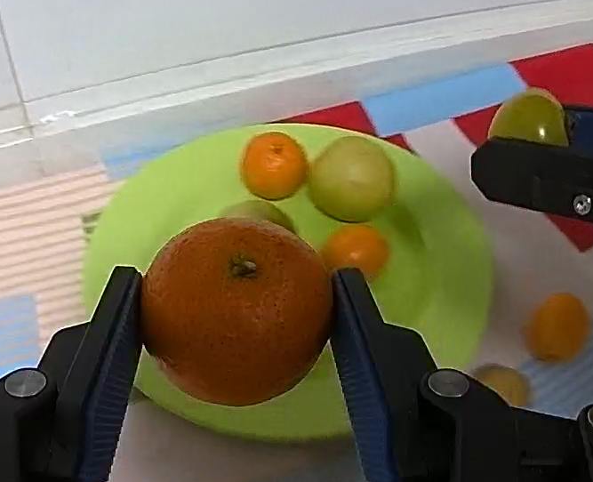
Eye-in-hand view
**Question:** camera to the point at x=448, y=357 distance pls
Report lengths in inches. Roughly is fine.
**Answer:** Approximately 10 inches.

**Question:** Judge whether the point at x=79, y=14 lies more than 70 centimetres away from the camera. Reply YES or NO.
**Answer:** NO.

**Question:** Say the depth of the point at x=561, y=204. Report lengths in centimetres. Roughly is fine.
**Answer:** The depth is 13 centimetres.

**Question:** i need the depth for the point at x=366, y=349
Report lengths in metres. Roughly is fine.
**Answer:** Looks like 0.09 metres.

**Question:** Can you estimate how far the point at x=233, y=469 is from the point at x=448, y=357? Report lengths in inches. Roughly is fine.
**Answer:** About 4 inches, straight-line.

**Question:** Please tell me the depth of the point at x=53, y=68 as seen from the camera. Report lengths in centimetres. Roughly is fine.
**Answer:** It's about 30 centimetres away.

